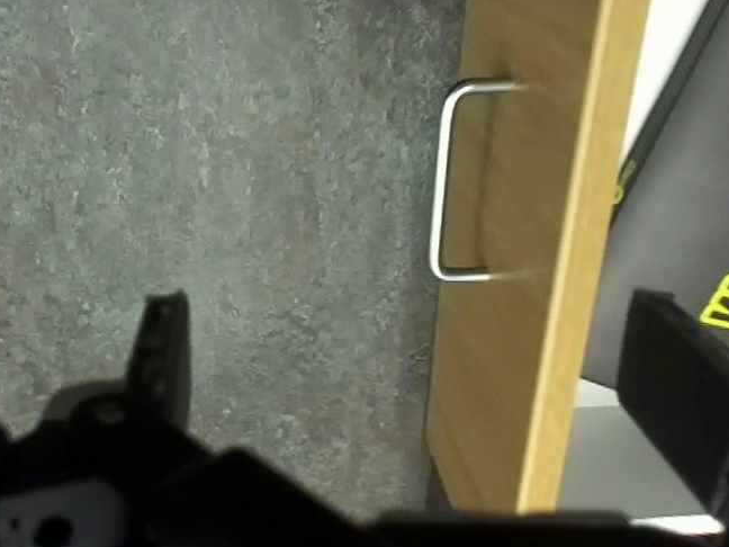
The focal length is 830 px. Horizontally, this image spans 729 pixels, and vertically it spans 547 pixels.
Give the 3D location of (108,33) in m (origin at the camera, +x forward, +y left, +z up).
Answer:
(1.077, 0.348, 0.329)

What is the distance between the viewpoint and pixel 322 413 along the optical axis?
4.826 ft

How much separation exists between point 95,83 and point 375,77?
398 mm

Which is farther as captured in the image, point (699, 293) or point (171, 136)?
point (171, 136)

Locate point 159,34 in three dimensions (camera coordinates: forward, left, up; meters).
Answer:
(1.090, 0.280, 0.328)

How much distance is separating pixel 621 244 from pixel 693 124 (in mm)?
76

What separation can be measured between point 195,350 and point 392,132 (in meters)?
0.48

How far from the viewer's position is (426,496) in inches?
63.50

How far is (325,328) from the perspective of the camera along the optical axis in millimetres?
1382

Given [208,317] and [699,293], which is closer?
[699,293]

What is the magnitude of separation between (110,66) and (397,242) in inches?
20.38

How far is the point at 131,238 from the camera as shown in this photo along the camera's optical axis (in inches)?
48.66

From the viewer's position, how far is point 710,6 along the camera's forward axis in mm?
438

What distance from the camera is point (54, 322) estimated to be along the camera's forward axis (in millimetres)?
1287

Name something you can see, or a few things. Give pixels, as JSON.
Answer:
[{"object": "handle", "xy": [442, 181]}]

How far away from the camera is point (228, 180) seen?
1.22 meters

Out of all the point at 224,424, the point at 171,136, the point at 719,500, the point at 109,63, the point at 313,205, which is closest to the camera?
the point at 719,500

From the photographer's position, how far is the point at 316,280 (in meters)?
1.33
